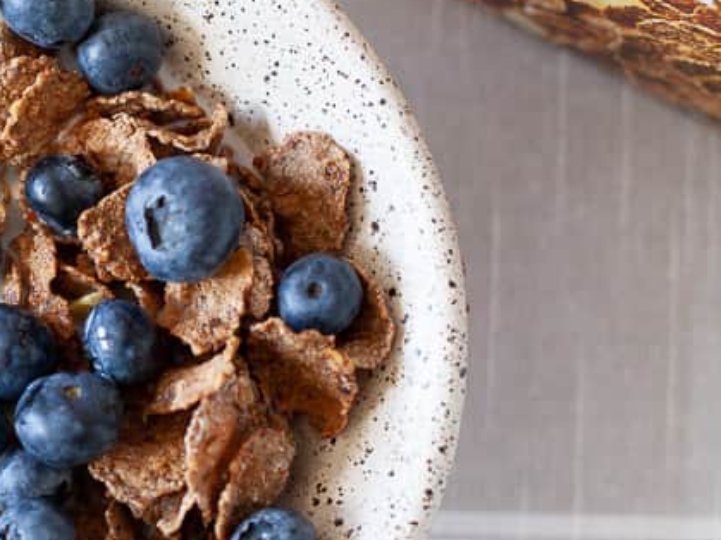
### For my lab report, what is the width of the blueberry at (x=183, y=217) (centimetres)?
2.0 centimetres

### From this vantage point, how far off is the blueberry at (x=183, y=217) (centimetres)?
40.1 centimetres

